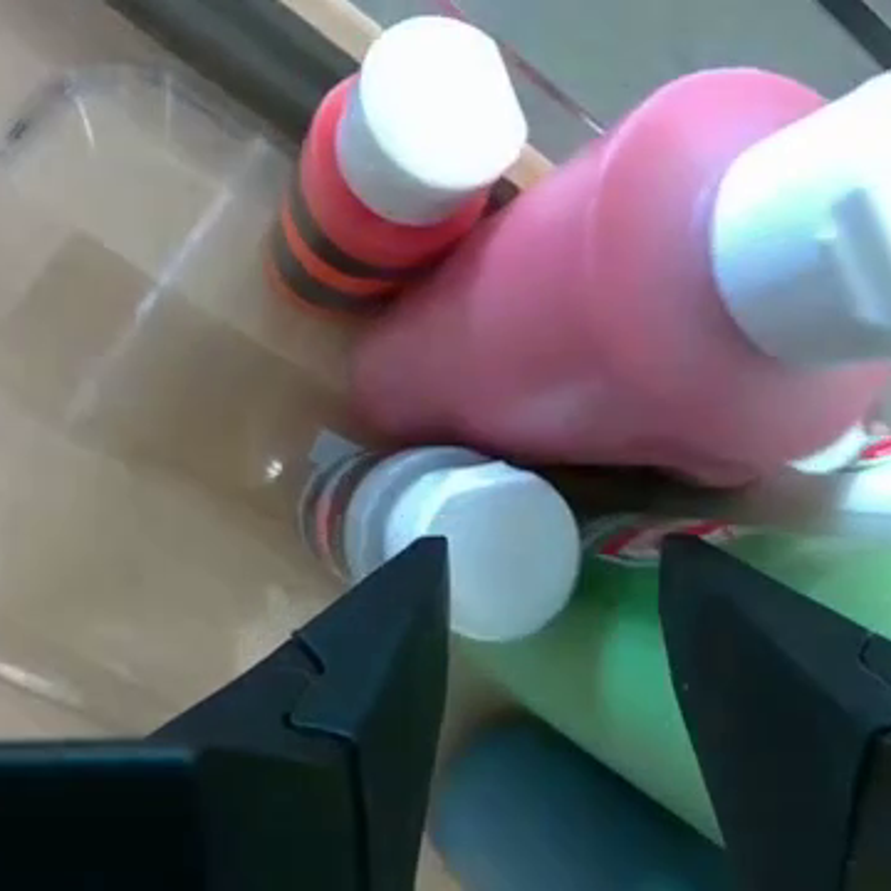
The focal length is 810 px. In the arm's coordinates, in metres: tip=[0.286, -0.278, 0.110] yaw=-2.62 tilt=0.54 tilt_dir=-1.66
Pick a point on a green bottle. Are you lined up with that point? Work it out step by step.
Green bottle: pixel (624, 669)
Spot straight below the gripper: (528, 564)
Error right in the image ≈ 0.016 m
Error up in the image ≈ -0.017 m
Image right, in the arm's axes = (cos(yaw), sin(yaw)) = (cos(-2.62), sin(-2.62)) = (-0.867, -0.498)
Image up, in the arm's axes = (-sin(yaw), cos(yaw)) = (0.498, -0.867)
Move = error right * image right + error up * image up = 0.016 * (-0.867, -0.498) + (-0.017) * (0.498, -0.867) = (-0.022, 0.007) m
Target = tip + move = (0.286, -0.278) + (-0.022, 0.007) = (0.264, -0.271) m
Length of the move = sqrt((-0.022)^2 + 0.007^2) = 0.023 m
Lined up (within 0.02 m)? 0.023 >= 0.02, so no
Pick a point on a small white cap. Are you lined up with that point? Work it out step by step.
Small white cap: pixel (476, 545)
Spot straight below the gripper: (528, 564)
Error right in the image ≈ -0.009 m
Error up in the image ≈ 0.003 m
Image right, in the arm's axes = (cos(yaw), sin(yaw)) = (cos(-2.62), sin(-2.62)) = (-0.867, -0.498)
Image up, in the arm's axes = (-sin(yaw), cos(yaw)) = (0.498, -0.867)
Move = error right * image right + error up * image up = -0.009 * (-0.867, -0.498) + 0.003 * (0.498, -0.867) = (0.009, 0.002) m
Target = tip + move = (0.286, -0.278) + (0.009, 0.002) = (0.295, -0.276) m
Length of the move = sqrt(0.009^2 + 0.002^2) = 0.009 m
Lined up (within 0.02 m)? 0.009 < 0.02, so yes
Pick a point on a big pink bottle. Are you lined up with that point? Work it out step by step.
Big pink bottle: pixel (624, 298)
Spot straight below the gripper: (528, 564)
Error right in the image ≈ -0.004 m
Error up in the image ≈ 0.032 m
Image right, in the arm's axes = (cos(yaw), sin(yaw)) = (cos(-2.62), sin(-2.62)) = (-0.867, -0.498)
Image up, in the arm's axes = (-sin(yaw), cos(yaw)) = (0.498, -0.867)
Move = error right * image right + error up * image up = -0.004 * (-0.867, -0.498) + 0.032 * (0.498, -0.867) = (0.019, -0.026) m
Target = tip + move = (0.286, -0.278) + (0.019, -0.026) = (0.305, -0.304) m
Length of the move = sqrt(0.019^2 + (-0.026)^2) = 0.032 m
Lined up (within 0.02 m)? 0.032 >= 0.02, so no
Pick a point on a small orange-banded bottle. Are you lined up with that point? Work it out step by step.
Small orange-banded bottle: pixel (389, 162)
Spot straight below the gripper: (528, 564)
Error right in the image ≈ -0.022 m
Error up in the image ≈ 0.061 m
Image right, in the arm's axes = (cos(yaw), sin(yaw)) = (cos(-2.62), sin(-2.62)) = (-0.867, -0.498)
Image up, in the arm's axes = (-sin(yaw), cos(yaw)) = (0.498, -0.867)
Move = error right * image right + error up * image up = -0.022 * (-0.867, -0.498) + 0.061 * (0.498, -0.867) = (0.049, -0.042) m
Target = tip + move = (0.286, -0.278) + (0.049, -0.042) = (0.335, -0.320) m
Length of the move = sqrt(0.049^2 + (-0.042)^2) = 0.065 m
Lined up (within 0.02 m)? 0.065 >= 0.02, so no
